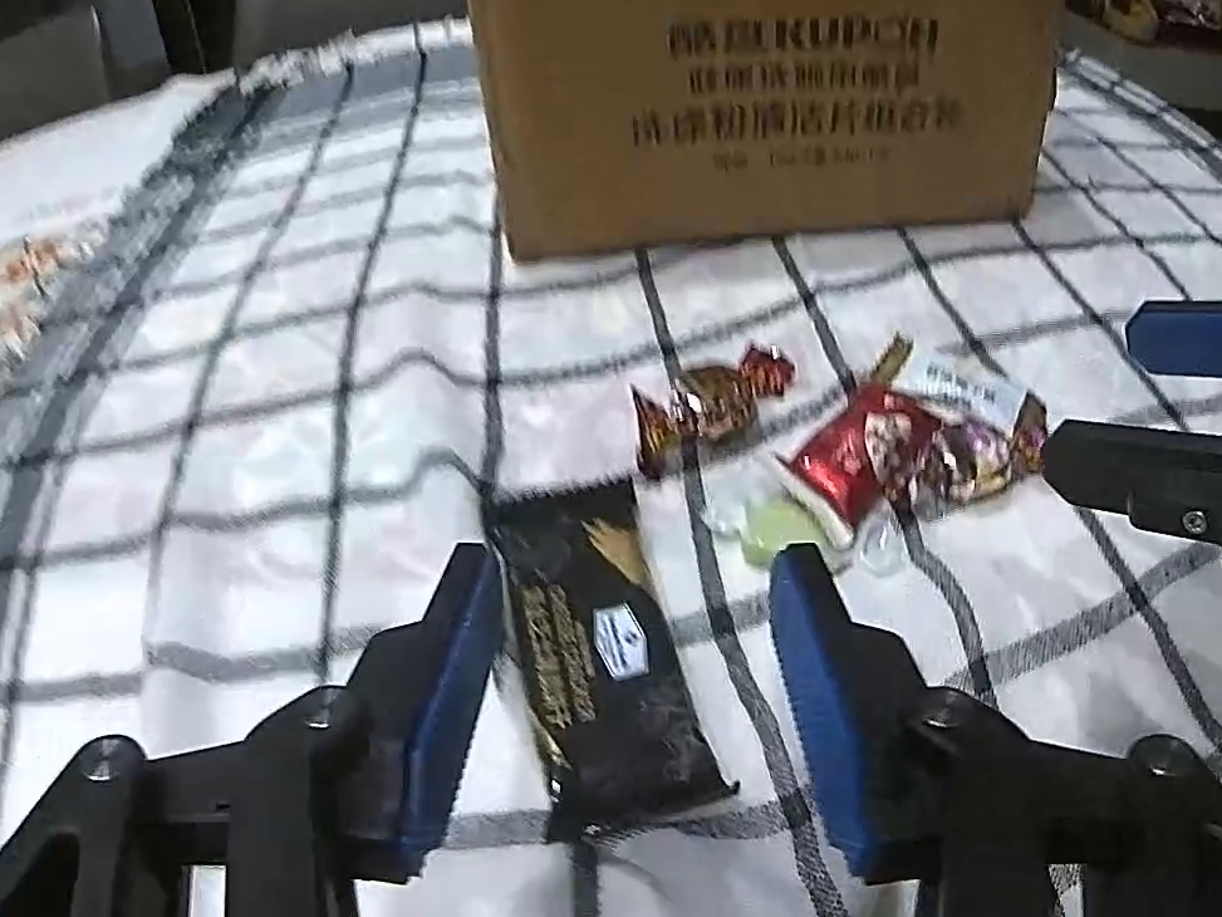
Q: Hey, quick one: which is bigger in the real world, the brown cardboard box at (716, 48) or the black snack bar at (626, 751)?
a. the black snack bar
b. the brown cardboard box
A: b
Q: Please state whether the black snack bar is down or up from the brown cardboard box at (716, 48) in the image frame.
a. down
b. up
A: a
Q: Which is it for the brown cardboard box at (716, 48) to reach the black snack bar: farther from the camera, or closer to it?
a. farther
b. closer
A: b
